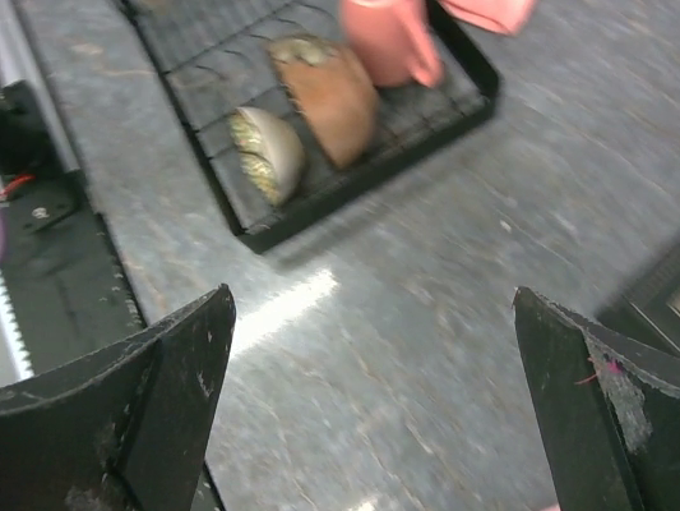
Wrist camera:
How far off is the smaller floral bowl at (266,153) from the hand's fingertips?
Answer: Approx. 326 millimetres.
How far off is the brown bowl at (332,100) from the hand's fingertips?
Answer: Approx. 289 millimetres.
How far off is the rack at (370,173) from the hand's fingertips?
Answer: Approx. 312 millimetres.
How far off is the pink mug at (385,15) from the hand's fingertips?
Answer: Approx. 351 millimetres.
